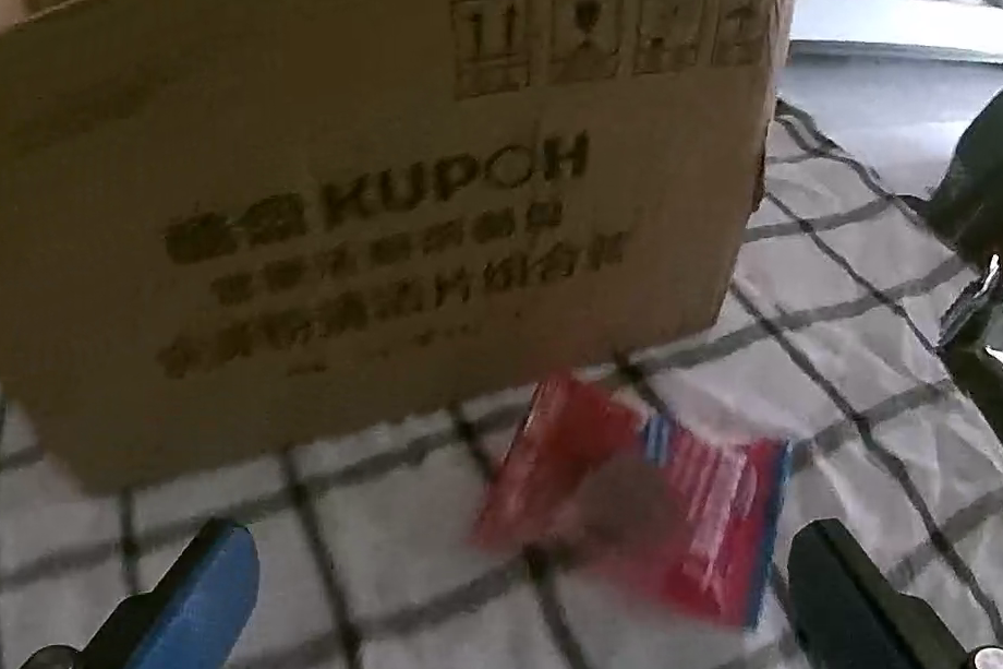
Moving the red packet horizontally to reach the cardboard box located at (273, 164): right or left? Answer in JSON. -> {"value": "left"}
Which way in the image, up or down, should the robot move the red packet to put it at the cardboard box located at (273, 164)? Answer in JSON. -> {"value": "up"}
Is the 77 millimetres opening of the gripper wide enough for the red packet? Answer in JSON. -> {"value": true}
